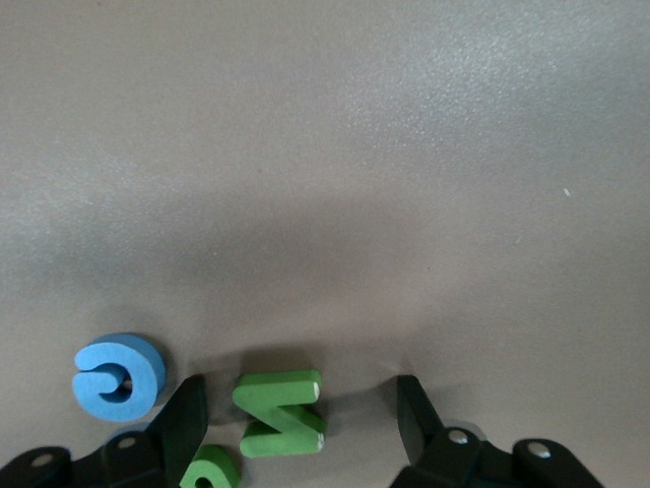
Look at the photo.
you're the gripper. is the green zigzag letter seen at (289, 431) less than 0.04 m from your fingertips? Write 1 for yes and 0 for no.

1

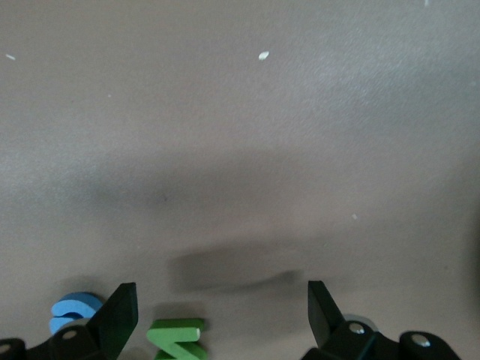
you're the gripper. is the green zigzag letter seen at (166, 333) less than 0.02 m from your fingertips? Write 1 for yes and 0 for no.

0

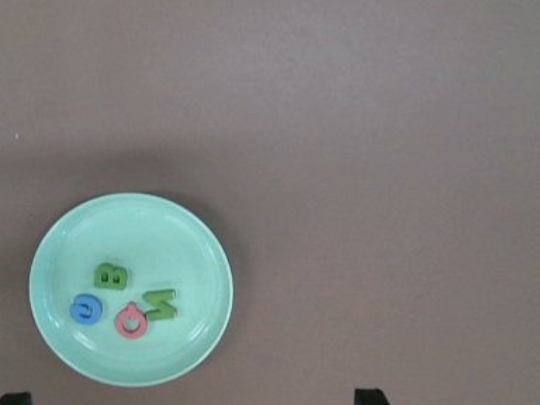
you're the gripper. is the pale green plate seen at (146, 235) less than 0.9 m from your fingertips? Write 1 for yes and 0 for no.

1

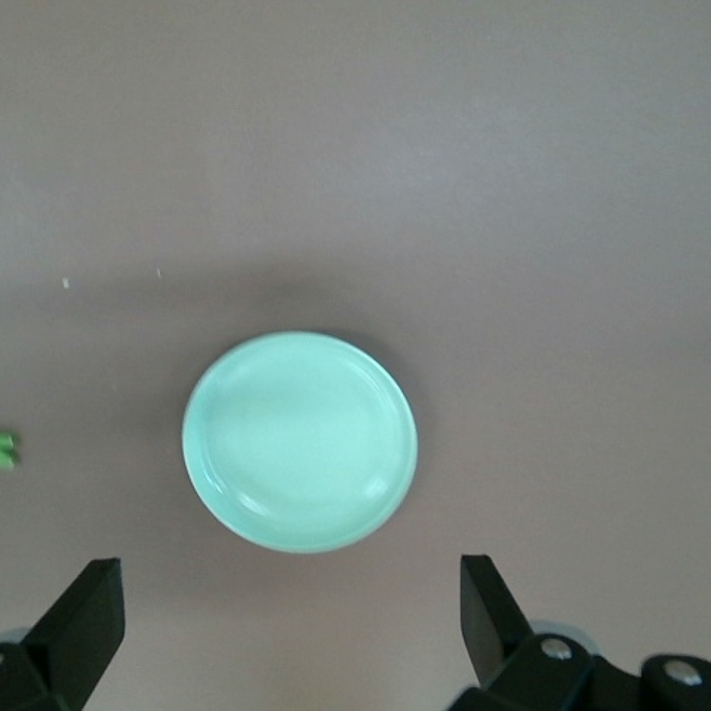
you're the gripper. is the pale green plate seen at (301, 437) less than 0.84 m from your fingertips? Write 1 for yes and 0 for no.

1

